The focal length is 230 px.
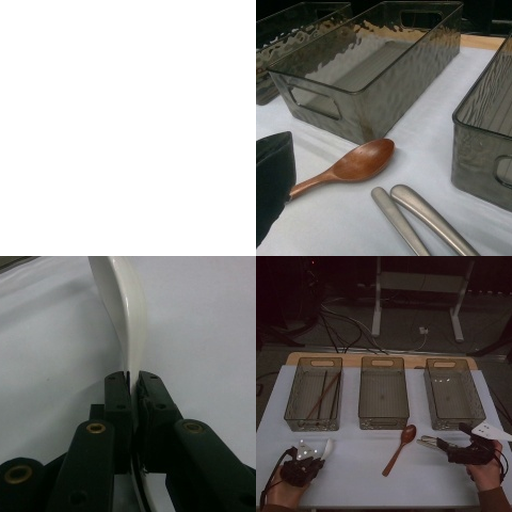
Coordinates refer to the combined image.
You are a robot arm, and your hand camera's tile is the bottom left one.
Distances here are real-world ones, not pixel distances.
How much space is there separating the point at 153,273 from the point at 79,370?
7.8cm

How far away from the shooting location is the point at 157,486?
8.8 centimetres

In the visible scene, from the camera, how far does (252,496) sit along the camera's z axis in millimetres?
50

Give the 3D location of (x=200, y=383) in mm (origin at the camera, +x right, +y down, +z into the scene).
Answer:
(36, 0, 120)

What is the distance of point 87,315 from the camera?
127 millimetres

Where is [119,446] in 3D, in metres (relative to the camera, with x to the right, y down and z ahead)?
(-0.003, 0.020, 0.076)

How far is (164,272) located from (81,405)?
9.7 centimetres

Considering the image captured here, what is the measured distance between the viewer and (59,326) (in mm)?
122

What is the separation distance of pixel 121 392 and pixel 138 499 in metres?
0.039

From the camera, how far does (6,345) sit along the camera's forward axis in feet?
0.377

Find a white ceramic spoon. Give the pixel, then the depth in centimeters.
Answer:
(125,306), 10.1 centimeters

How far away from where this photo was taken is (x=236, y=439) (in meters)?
0.112

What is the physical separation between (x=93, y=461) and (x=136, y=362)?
0.051 metres

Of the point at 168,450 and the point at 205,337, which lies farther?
the point at 205,337

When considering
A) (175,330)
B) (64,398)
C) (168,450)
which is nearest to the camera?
(168,450)

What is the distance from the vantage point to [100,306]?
130mm

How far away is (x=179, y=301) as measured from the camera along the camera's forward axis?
0.449ft

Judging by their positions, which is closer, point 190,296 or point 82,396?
point 82,396
